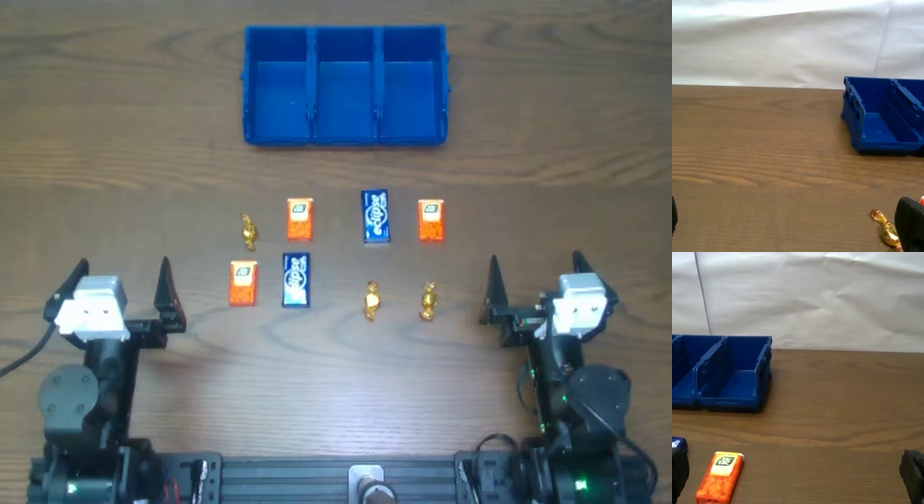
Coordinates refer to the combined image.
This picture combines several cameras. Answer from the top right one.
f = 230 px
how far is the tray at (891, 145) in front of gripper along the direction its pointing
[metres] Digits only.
0.246
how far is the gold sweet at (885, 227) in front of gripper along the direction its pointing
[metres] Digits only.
0.115
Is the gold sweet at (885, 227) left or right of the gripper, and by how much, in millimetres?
112 to the right
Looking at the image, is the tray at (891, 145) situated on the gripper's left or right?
right
